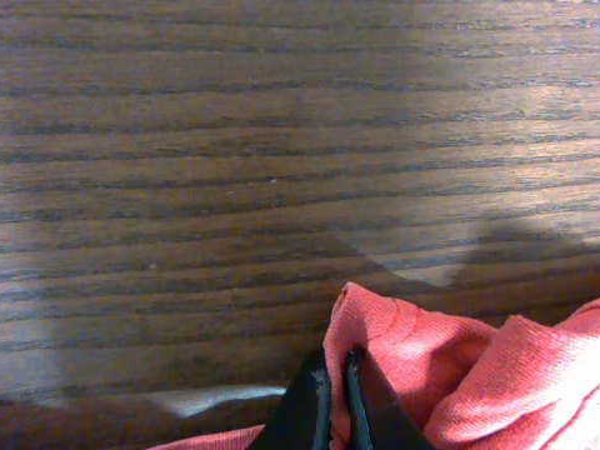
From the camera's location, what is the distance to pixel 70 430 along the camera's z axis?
91mm

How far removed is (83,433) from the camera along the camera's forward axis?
92 millimetres

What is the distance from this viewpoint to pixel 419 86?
0.087 meters

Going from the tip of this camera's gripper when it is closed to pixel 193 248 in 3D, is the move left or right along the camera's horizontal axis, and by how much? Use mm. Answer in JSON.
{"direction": "left", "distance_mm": 30}

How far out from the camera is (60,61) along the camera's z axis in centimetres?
7.8

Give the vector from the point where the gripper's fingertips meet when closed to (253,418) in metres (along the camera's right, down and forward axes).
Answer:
(-0.019, 0.012, 0.002)

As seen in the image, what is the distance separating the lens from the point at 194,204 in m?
0.086

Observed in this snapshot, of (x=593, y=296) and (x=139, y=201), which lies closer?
(x=139, y=201)

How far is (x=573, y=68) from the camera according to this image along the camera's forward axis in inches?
3.60

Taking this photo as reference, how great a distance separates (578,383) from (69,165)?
4.63 inches

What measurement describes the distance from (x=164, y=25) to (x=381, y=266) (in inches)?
2.63

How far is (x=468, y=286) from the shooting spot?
0.098 m

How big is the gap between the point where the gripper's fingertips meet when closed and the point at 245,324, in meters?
0.024

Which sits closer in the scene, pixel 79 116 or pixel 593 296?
pixel 79 116

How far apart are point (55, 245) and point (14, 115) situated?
0.025 metres

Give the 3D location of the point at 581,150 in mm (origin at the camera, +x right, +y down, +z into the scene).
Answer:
(72, -19, 96)

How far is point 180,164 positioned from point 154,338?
0.123 feet

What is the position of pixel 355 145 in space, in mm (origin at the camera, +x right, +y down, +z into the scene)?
(12, -17, 88)

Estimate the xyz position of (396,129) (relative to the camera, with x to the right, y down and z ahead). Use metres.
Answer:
(0.022, -0.021, 0.088)

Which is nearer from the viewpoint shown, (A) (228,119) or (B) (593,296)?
(A) (228,119)

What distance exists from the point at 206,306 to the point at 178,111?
0.134 ft

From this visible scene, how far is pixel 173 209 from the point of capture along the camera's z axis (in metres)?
0.085

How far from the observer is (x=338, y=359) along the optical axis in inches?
3.55
